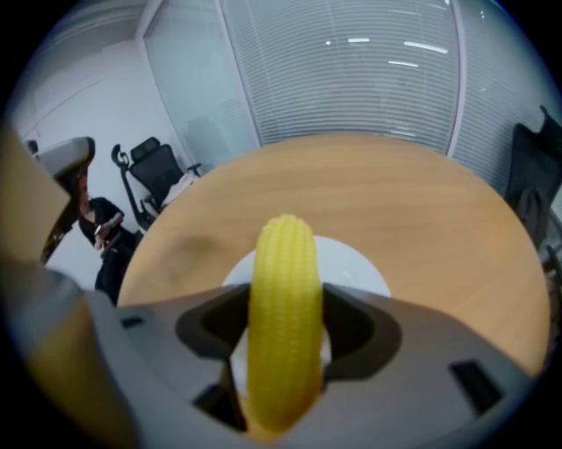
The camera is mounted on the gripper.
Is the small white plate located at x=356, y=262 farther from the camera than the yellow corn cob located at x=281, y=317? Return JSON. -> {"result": true}
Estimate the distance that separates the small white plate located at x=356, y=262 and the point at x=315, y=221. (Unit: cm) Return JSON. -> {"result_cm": 7.5}
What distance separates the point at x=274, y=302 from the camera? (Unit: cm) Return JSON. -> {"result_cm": 7.7}
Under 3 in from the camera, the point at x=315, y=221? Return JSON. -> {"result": false}
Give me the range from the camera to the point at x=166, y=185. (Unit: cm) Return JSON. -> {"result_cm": 113.1}
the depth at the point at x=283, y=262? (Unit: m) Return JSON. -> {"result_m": 0.092}
